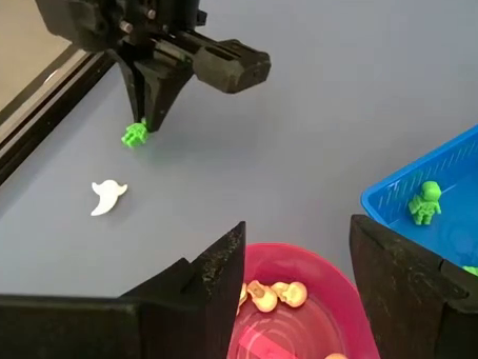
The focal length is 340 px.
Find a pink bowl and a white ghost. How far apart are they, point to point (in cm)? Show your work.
Pink bowl: at (315, 331), depth: about 21.8 cm
White ghost: at (110, 191), depth: about 28.0 cm
Offset across the image: about 18.1 cm
Depth offset = 28.0 - 21.8 = 6.2 cm
Total distance = sqrt(offset across the image^2 + depth offset^2) = sqrt(18.1^2 + 6.2^2) = 19.1 cm
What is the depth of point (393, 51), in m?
0.360
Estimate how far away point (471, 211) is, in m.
0.256
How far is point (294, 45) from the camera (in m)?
0.375
